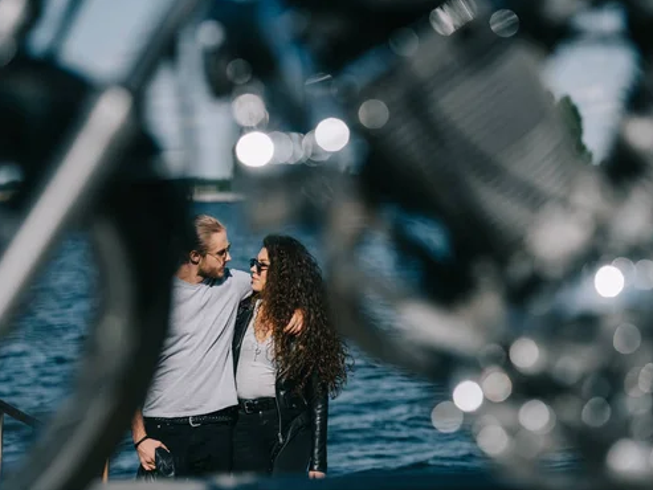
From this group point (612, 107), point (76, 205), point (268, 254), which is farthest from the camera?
point (268, 254)

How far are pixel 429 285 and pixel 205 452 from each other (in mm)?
2559

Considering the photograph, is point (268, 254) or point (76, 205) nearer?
point (76, 205)

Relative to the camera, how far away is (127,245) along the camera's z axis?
1.92 m

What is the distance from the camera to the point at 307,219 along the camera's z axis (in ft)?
6.65

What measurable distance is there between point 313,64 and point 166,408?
2717mm

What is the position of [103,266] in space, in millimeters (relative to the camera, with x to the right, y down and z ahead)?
(-380, 37, 1921)

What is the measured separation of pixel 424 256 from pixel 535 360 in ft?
0.93

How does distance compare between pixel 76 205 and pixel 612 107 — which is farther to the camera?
pixel 612 107

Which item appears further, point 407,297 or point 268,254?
point 268,254

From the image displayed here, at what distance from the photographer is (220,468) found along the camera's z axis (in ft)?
14.6

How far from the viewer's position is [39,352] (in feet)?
105

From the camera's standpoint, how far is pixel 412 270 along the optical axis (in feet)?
7.07

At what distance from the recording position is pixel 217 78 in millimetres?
1983

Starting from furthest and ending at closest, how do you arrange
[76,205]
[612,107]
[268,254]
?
[268,254], [612,107], [76,205]

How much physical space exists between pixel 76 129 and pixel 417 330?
0.72 m

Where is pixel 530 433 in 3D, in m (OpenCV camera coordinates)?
(0.37, 0.34, 2.07)

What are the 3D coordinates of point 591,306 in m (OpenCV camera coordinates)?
(0.50, 0.12, 2.15)

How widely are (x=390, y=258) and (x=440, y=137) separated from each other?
0.25 metres

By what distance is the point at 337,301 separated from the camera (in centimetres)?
209

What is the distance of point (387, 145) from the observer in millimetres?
2027

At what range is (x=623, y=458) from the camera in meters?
2.08

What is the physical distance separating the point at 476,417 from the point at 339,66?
69 cm
